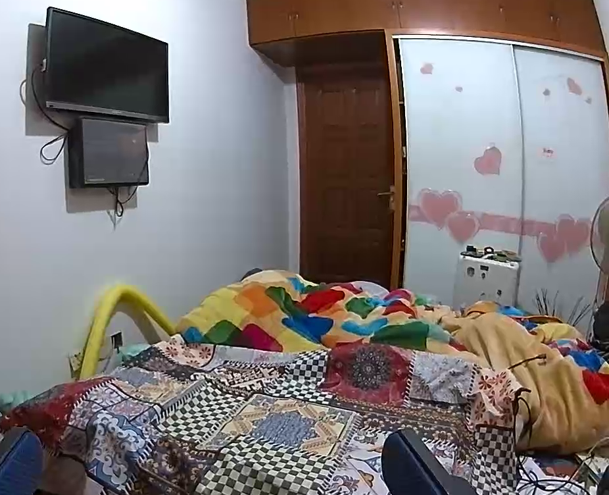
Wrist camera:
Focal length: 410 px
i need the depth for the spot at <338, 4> Approximately 2.51 metres
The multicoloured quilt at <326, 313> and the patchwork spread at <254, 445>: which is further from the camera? The multicoloured quilt
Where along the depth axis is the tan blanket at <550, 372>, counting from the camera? Approximately 0.86 metres
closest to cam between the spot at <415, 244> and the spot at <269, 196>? The spot at <415, 244>
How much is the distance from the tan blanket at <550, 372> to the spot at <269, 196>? Approximately 2.54 metres
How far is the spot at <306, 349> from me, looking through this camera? Approximately 1.13 metres
